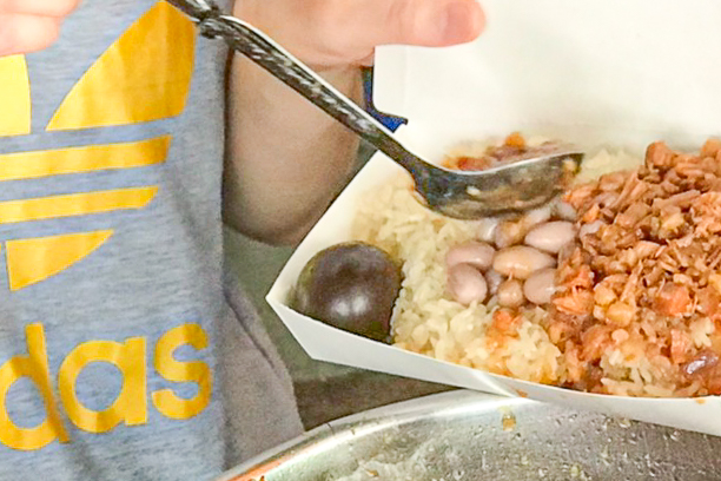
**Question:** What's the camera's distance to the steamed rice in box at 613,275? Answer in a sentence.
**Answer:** The range from the camera to the steamed rice in box at 613,275 is 73.9 centimetres.

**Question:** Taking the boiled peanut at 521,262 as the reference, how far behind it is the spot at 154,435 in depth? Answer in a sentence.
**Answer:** From the viewpoint, the spot at 154,435 is farther than the boiled peanut at 521,262 by approximately 20.3 centimetres.

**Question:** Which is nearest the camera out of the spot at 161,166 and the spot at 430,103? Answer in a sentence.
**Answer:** Out of the spot at 161,166 and the spot at 430,103, closest to the camera is the spot at 430,103.

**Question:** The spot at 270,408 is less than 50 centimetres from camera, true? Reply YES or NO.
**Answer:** NO

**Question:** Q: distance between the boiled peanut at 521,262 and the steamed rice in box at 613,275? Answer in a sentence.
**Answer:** From the boiled peanut at 521,262 to the steamed rice in box at 613,275 it is 4.0 centimetres.

